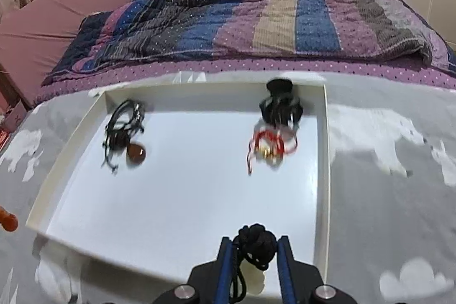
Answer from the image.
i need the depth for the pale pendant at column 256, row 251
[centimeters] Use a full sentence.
The pale pendant at column 256, row 251 is at a depth of 11.6 cm.

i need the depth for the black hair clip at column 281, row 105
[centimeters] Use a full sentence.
The black hair clip at column 281, row 105 is at a depth of 28.1 cm.

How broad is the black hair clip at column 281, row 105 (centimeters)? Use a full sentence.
Edge to edge, the black hair clip at column 281, row 105 spans 4.6 cm.

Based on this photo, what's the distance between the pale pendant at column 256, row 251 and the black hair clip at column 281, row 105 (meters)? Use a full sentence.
The distance of the pale pendant at column 256, row 251 from the black hair clip at column 281, row 105 is about 0.204 m.

